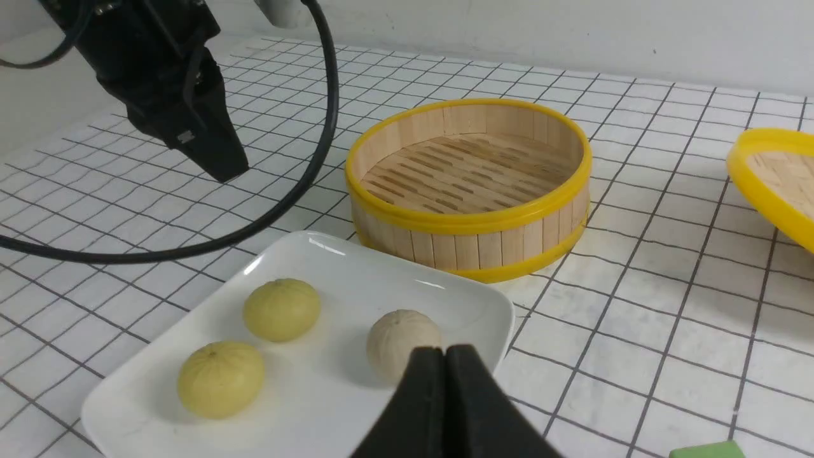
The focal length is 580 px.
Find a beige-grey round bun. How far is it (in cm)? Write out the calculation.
Location: (402, 331)
Endpoints: (371, 365), (427, 317)
Size in pixels = sqrt((427 - 371)**2 + (365 - 317)**2) = 74 px
True size ~ 4.9 cm
Depth = focal length * true size / size in pixels = 580 * 4.9 / 74 = 38.4 cm
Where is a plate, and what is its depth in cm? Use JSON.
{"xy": [309, 418], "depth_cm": 38.1}
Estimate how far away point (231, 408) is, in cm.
37.2
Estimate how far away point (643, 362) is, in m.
0.397
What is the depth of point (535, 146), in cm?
59.2
